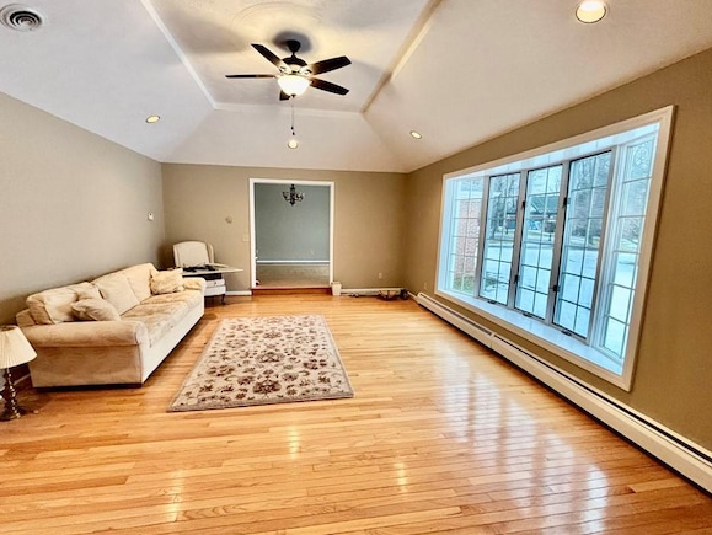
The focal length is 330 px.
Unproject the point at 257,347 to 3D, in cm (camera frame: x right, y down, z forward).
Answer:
(-112, 90, 368)

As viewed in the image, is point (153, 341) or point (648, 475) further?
point (153, 341)

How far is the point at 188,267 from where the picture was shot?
216 inches

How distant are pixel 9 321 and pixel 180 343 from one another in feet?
4.93

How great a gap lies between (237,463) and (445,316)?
141 inches

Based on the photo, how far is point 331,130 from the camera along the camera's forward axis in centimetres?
526

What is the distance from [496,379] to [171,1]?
418 centimetres

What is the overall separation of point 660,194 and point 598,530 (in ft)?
6.42

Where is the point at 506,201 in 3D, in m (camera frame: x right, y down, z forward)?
(1.90, -0.85, 4.27)

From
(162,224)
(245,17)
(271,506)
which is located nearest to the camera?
(271,506)

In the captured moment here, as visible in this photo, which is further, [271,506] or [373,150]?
[373,150]

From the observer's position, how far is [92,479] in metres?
1.81

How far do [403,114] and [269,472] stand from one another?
4118mm

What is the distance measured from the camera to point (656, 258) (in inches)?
87.3

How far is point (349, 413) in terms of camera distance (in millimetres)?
2550

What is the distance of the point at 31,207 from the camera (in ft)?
8.97

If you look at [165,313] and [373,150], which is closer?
[165,313]

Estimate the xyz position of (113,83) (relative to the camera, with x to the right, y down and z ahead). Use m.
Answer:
(-2.34, -1.78, 3.03)

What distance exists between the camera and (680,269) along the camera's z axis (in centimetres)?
209

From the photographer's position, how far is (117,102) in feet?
11.0

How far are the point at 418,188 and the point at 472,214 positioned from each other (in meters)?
1.47

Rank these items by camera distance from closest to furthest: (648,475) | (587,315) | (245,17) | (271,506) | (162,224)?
(271,506)
(648,475)
(245,17)
(587,315)
(162,224)

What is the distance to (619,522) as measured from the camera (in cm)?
174
